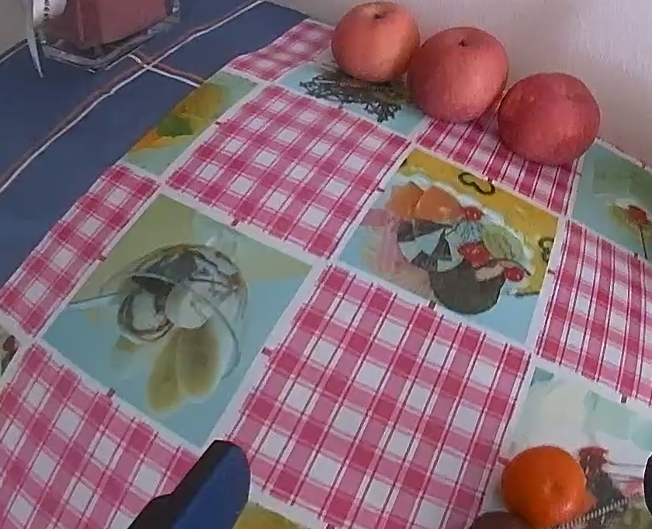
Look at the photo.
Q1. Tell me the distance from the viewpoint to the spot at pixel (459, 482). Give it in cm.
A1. around 19.9 cm

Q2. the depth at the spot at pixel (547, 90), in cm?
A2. around 30.2 cm

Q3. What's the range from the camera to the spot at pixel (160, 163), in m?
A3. around 0.302 m

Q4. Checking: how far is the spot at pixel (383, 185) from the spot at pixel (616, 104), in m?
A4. around 0.235 m

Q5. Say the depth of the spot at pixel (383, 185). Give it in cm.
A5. around 29.7 cm

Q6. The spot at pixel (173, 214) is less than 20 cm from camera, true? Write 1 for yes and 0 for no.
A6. 0

